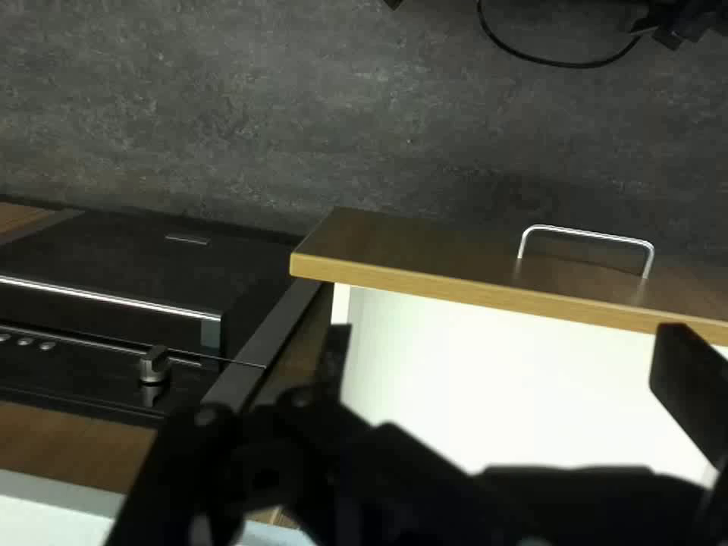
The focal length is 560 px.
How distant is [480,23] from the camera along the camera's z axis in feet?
3.623

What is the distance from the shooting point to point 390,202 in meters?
1.281

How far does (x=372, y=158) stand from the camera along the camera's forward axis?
1.255 meters

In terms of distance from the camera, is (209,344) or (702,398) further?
(209,344)

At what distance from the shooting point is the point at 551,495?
8.9 cm

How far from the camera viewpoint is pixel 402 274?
40.4 cm

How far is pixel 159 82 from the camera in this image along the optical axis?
51.36 inches

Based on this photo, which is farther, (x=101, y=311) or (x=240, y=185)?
(x=240, y=185)

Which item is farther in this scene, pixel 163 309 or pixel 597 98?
pixel 597 98

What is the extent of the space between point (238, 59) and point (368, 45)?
0.296m

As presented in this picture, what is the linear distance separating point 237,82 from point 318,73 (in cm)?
19.1

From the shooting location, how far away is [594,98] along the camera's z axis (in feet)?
3.539

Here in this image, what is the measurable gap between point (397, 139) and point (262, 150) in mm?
321

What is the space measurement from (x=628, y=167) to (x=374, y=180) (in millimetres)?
538

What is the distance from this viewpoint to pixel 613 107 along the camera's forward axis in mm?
1075

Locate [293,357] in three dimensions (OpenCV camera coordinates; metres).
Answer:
(-0.102, 0.122, 0.807)

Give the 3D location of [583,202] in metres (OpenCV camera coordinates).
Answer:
(0.460, -0.147, 1.144)

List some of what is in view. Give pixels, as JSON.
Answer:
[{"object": "oven", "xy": [93, 280]}]
